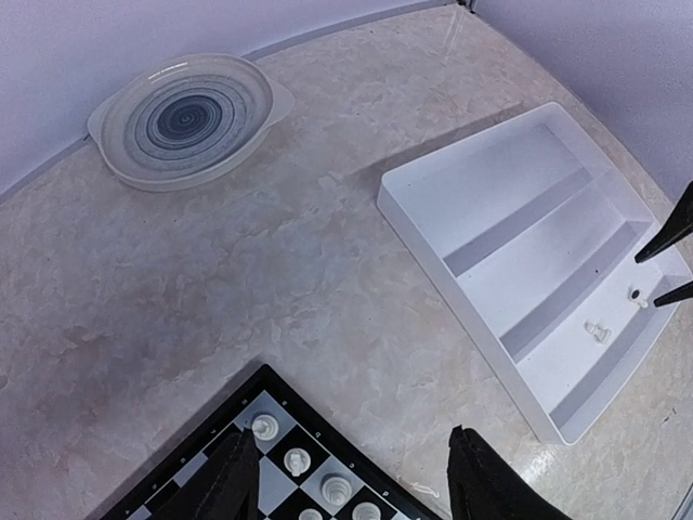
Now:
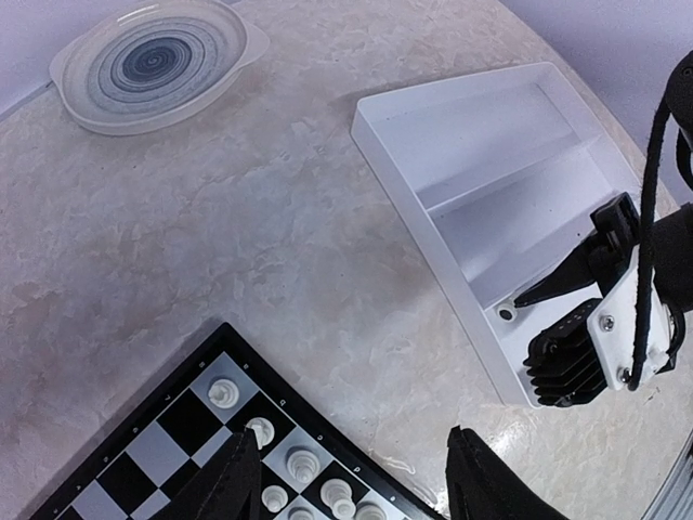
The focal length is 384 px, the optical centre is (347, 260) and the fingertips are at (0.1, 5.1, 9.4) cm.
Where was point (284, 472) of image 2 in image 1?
[319, 497]
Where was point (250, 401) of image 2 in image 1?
[289, 433]
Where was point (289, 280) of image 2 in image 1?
[322, 324]
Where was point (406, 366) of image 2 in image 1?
[430, 400]
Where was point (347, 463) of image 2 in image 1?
[376, 487]
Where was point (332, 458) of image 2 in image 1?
[363, 484]
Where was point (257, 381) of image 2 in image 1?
[294, 416]
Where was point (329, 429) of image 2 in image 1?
[360, 457]
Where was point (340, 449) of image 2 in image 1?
[370, 475]
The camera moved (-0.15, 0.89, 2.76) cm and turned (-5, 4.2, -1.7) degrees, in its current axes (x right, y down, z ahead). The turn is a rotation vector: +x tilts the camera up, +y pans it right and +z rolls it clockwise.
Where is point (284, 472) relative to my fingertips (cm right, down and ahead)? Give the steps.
Same point in image 1: (319, 497)
Lens distortion: too large to triangulate
Depth by eye ~ 20.7 cm
Right of the camera ~ -3.9 cm
Down from the camera ~ 12.9 cm
From the fingertips = (right, down, depth) - fingertips = (-3.9, 12.9, 20.7) - (0.1, 5.1, 9.4) = (-4.0, 7.8, 11.3) cm
Would closing now pinch that exact spot? no
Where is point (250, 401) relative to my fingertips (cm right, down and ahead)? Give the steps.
Same point in image 1: (289, 433)
Lens distortion: too large to triangulate
Depth by eye ~ 21.8 cm
Right of the camera ~ -5.9 cm
Down from the camera ~ 8.6 cm
From the fingertips = (right, down, depth) - fingertips = (-5.9, 8.6, 21.8) - (0.1, 5.1, 9.4) = (-6.0, 3.5, 12.4) cm
Would closing now pinch that exact spot? no
